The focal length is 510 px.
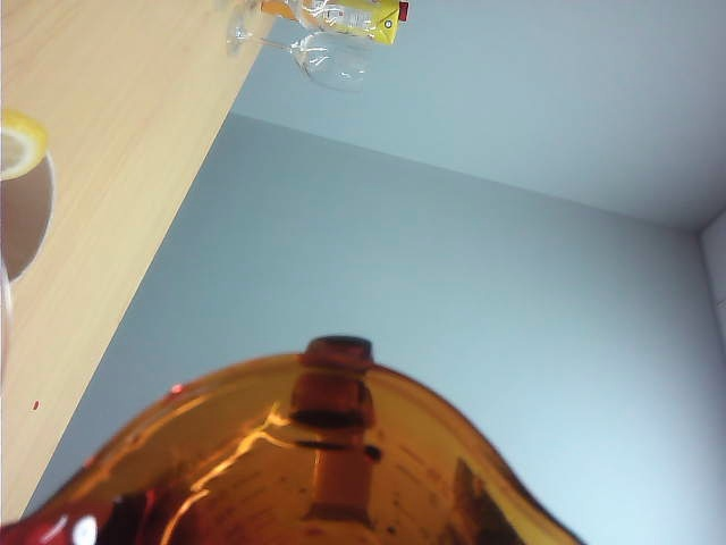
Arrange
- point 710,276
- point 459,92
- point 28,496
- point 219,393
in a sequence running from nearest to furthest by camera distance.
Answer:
point 219,393, point 28,496, point 459,92, point 710,276

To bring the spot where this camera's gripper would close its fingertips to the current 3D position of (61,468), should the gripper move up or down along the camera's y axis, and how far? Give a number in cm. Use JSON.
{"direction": "down", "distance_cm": 53.1}

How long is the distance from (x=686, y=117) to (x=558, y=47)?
0.610 metres

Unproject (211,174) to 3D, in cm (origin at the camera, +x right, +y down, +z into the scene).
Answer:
(-67.8, -41.4, 221.8)

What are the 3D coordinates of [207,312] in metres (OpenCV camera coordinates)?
(-0.581, 0.150, 1.847)

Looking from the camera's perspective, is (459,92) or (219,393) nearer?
(219,393)

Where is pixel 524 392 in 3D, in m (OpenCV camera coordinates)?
(0.573, 0.449, 1.911)

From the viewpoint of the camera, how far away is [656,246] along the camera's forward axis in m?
2.440

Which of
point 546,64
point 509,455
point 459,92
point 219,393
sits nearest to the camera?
point 219,393

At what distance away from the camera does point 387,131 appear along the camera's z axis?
7.704ft

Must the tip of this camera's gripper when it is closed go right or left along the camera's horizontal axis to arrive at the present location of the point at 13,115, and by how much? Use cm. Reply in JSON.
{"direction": "left", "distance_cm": 12.3}

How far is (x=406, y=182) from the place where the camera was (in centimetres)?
239.7

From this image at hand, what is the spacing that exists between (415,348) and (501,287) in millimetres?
497

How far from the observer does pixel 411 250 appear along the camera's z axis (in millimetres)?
2174

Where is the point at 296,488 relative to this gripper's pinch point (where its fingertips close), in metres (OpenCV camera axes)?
(-0.003, -0.002, -0.012)

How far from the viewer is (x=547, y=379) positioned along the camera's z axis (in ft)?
6.425

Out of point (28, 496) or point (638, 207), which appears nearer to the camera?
point (28, 496)

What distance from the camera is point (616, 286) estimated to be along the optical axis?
2268 mm

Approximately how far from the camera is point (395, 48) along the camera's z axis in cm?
200.3

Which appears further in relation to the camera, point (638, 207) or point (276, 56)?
point (638, 207)

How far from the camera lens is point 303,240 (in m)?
2.098

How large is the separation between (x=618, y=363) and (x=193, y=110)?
192.0 cm

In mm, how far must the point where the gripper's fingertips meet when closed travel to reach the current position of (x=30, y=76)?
388

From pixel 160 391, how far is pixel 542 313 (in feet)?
4.827

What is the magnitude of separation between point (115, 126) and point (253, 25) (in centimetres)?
44.5

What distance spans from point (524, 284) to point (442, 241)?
0.389m

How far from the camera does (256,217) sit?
2122 millimetres
